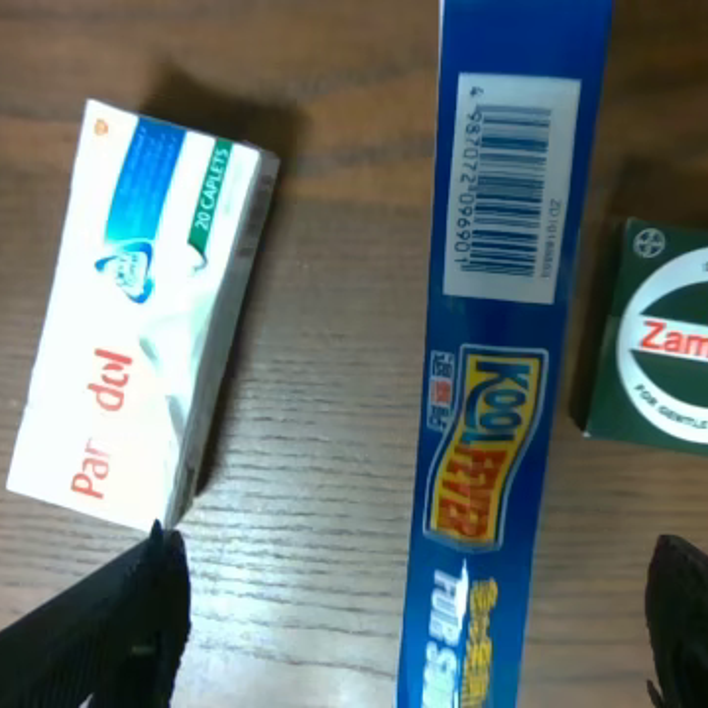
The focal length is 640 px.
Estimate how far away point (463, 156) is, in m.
0.099
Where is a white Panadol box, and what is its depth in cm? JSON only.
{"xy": [172, 187], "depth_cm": 17.6}
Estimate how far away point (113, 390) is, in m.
0.185
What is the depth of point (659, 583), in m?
0.092
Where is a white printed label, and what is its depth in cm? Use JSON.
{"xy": [516, 109], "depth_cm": 9.7}
